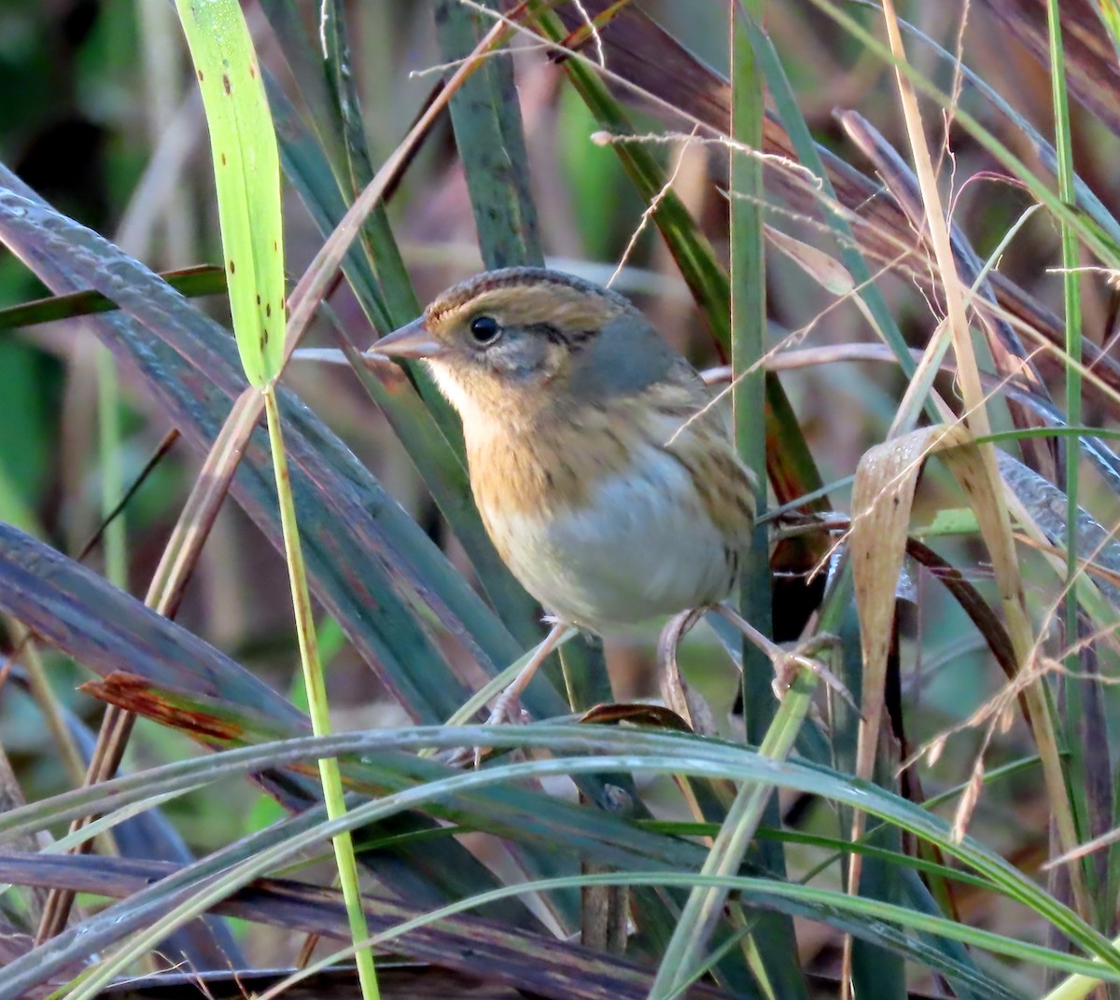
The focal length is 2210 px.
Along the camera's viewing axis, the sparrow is 302 millimetres out.
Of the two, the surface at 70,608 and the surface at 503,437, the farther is the surface at 503,437.
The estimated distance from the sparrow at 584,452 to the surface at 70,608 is 86 millimetres.
